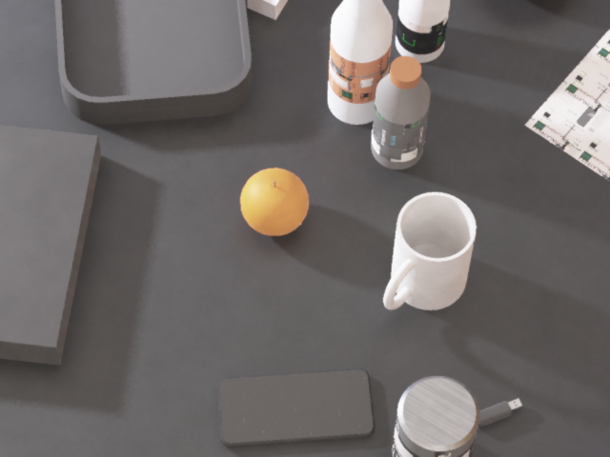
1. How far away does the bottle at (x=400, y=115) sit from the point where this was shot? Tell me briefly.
Roughly 2.00 m.
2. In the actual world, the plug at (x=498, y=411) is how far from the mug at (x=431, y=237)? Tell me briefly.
Straight line: 0.19 m.
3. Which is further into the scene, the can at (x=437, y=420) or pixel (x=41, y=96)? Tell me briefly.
pixel (x=41, y=96)
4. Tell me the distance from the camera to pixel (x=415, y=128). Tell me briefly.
It's roughly 2.03 m from the lens.
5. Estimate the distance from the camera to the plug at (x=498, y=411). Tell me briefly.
I'd estimate 1.95 m.
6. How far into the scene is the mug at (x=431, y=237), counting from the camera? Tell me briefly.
Approximately 2.03 m.
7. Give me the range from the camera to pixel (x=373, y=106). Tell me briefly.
It's roughly 2.09 m from the lens.
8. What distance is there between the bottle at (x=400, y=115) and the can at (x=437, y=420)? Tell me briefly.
Roughly 0.33 m in a straight line.
